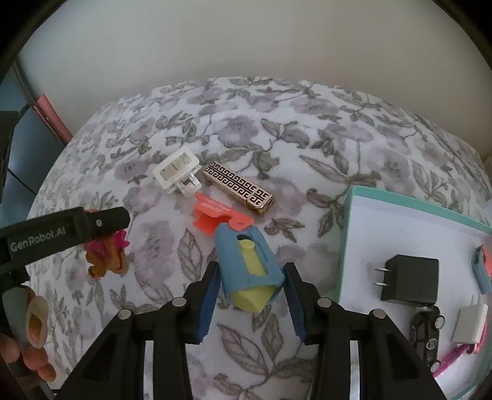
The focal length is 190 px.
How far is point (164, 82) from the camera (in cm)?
40.3
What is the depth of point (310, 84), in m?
0.283
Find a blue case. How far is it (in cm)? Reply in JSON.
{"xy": [236, 278], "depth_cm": 9.6}
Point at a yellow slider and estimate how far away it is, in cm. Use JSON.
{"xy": [253, 299], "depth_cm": 9.4}
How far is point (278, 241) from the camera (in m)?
0.168
